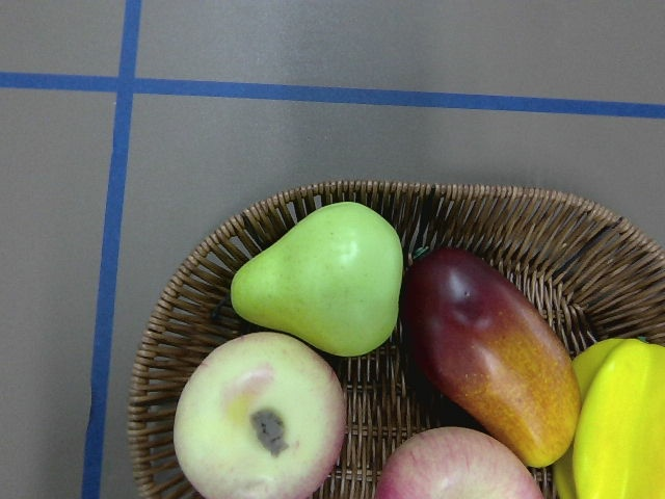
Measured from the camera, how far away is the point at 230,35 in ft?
1.005

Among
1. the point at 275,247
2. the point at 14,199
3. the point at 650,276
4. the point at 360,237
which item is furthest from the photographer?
the point at 14,199

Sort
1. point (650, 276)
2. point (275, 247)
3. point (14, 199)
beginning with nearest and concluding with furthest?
1. point (275, 247)
2. point (650, 276)
3. point (14, 199)

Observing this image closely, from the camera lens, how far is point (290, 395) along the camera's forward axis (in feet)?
0.677

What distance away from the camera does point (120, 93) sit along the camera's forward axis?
297 mm

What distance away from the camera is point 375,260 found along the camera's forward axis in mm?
216

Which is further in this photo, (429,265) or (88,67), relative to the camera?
(88,67)

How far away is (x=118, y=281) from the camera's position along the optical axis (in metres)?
0.283

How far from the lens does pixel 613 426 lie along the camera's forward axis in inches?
8.85

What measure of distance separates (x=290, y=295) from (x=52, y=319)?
153 mm

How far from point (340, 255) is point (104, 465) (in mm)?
185

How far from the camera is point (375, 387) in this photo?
0.896ft

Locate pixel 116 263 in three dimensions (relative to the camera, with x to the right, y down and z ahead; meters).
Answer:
(-0.128, 0.009, 0.284)

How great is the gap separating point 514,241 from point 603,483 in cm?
12.9

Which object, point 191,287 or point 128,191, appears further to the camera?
point 128,191

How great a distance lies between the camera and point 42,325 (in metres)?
0.277

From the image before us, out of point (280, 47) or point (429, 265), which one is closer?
point (429, 265)

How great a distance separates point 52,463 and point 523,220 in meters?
0.297

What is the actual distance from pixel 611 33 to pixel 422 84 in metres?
0.138

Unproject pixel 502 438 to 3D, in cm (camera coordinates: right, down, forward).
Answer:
(8.3, 9.3, 23.4)

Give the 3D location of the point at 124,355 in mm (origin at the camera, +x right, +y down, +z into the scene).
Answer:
(-121, 62, 278)

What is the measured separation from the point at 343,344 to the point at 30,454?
0.633 ft

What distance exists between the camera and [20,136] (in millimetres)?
290
